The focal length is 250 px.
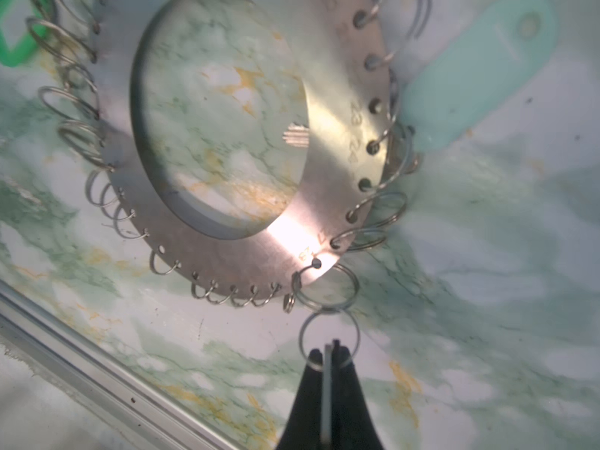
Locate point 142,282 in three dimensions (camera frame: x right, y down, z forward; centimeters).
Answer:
(-9.8, 3.4, 17.1)

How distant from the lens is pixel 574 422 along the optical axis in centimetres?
9.8

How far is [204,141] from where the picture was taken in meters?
0.117

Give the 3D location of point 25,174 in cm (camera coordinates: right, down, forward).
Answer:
(-16.9, -3.0, 17.5)

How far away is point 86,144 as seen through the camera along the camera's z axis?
0.146 metres

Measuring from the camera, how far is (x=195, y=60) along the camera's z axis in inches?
4.16

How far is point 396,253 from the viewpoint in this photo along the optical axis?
0.332 feet

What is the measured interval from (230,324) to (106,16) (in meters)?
0.150

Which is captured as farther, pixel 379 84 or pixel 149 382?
pixel 149 382

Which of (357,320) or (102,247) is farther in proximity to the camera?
(102,247)

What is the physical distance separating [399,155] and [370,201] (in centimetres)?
1.8

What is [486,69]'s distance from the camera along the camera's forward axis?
0.070m

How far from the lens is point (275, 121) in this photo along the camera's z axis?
0.102 metres

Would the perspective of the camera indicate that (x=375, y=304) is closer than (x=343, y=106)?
No

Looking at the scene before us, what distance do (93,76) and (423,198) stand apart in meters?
0.155

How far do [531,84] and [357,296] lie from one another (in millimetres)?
95

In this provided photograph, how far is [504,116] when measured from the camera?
73mm

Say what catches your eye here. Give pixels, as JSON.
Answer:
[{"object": "small split ring", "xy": [301, 336]}]
